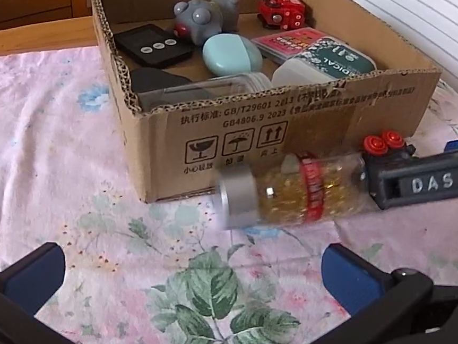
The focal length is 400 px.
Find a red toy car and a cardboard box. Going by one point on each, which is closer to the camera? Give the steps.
Red toy car: at (278, 10), depth ~ 40.5 cm
Cardboard box: at (175, 147), depth ~ 22.5 cm
Comparison: 22.5 < 40.5
Answer: cardboard box
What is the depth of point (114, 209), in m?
0.253
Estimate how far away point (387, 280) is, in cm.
9.4
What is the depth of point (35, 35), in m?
0.413
